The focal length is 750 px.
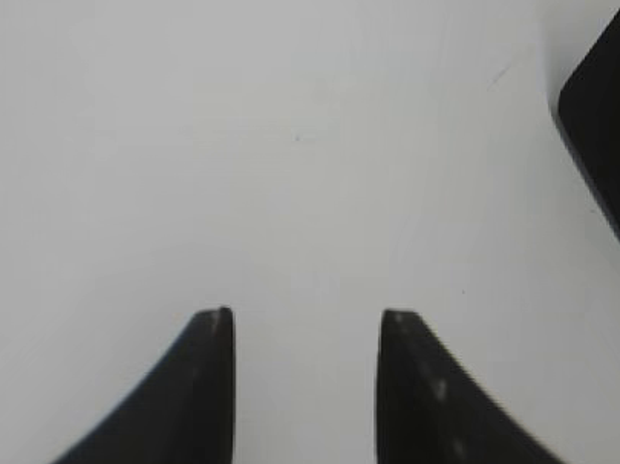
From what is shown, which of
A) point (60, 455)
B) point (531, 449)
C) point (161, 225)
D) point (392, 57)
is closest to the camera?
point (531, 449)

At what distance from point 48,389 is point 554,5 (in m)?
0.444

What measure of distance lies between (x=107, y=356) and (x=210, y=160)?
0.135 m

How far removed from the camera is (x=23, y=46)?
495 mm

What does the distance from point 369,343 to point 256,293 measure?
0.065 meters

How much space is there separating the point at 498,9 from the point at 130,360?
37.2 cm

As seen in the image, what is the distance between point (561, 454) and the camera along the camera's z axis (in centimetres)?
37.0

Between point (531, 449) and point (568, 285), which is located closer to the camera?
point (531, 449)

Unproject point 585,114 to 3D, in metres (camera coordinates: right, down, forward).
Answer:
(0.170, -0.073, 0.467)

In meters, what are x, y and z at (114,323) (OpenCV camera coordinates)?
(-0.100, 0.046, 0.386)

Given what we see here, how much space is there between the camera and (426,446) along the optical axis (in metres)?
0.088

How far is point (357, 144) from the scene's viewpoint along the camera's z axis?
469 mm

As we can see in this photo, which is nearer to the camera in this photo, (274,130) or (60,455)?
(60,455)

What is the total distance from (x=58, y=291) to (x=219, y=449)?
12.22 inches

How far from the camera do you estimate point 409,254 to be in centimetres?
42.5

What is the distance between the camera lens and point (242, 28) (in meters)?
0.523

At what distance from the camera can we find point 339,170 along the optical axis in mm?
456

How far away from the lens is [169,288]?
15.76 inches

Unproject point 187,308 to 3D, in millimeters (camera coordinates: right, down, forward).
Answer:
(-64, 39, 394)

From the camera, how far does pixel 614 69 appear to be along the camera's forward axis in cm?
44.1

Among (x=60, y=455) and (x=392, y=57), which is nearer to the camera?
(x=60, y=455)

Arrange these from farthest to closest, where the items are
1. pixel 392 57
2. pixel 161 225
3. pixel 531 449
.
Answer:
1. pixel 392 57
2. pixel 161 225
3. pixel 531 449

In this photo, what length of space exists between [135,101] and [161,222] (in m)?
0.098
